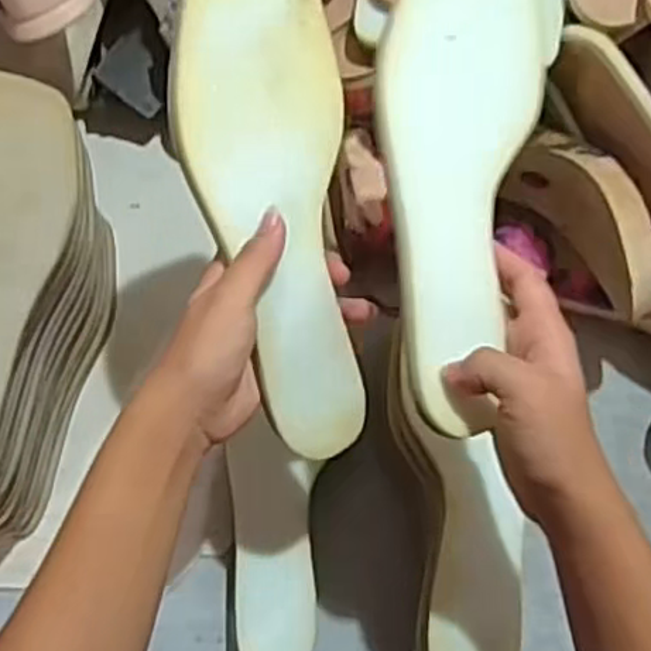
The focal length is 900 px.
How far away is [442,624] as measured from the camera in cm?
49.9

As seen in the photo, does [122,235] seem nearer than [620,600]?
No

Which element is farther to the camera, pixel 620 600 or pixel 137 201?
pixel 137 201

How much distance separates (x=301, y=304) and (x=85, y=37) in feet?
1.050

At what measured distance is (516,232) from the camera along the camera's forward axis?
65.8 centimetres

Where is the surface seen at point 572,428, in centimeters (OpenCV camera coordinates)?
(10.7, 4.5, 39.4)

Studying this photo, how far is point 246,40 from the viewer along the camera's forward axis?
1.430 ft

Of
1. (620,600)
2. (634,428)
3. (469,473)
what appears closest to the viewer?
(620,600)

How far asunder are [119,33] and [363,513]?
388 millimetres

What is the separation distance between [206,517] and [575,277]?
299mm

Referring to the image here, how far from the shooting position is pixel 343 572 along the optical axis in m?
0.593

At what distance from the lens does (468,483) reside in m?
0.517

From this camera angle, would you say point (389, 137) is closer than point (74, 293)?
Yes

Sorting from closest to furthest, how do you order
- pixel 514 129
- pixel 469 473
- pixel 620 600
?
pixel 620 600 → pixel 514 129 → pixel 469 473

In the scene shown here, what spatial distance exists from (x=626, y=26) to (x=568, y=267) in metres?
0.160

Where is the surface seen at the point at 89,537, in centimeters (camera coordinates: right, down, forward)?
(-10.2, 9.2, 38.7)

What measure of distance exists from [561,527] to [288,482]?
0.220 metres

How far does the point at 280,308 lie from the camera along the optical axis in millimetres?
448

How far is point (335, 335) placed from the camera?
461mm

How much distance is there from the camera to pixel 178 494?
417mm

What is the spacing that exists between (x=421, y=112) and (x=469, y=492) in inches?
8.61

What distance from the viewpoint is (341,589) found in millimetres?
591

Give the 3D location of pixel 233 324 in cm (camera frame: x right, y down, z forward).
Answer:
(-4.3, -0.1, 41.7)
